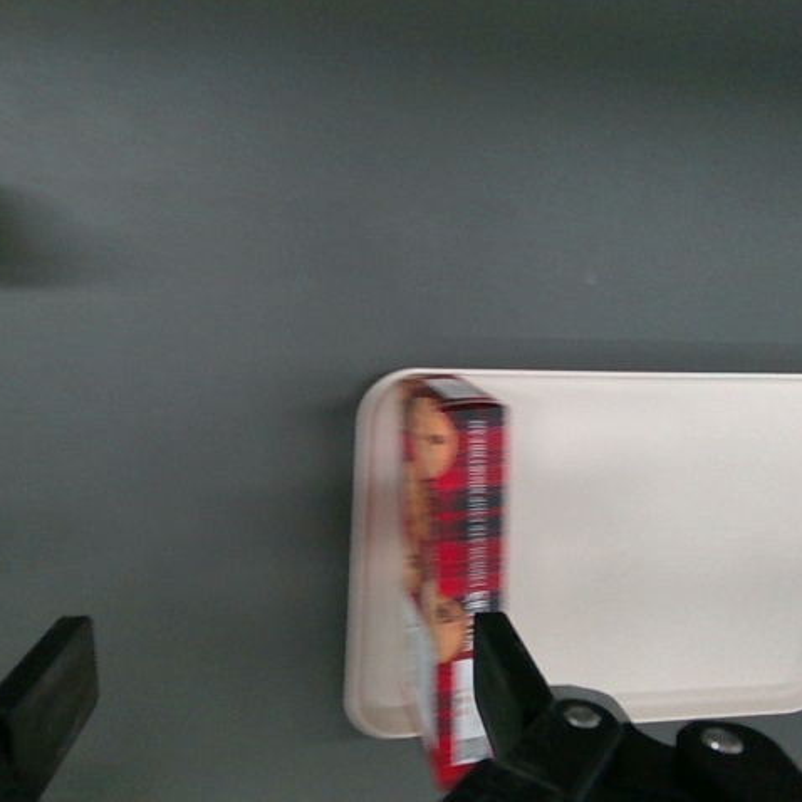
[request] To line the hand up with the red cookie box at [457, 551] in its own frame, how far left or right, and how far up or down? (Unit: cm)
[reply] right 7.5 centimeters / down 4.0 centimeters
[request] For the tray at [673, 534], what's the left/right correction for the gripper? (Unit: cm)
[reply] right 25.7 centimeters
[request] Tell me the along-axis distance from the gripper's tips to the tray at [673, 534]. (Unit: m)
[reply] 0.280 meters
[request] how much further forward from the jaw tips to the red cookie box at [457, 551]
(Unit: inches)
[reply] 5.6 inches
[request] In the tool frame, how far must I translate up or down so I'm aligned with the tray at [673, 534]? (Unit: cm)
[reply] down 8.4 centimeters
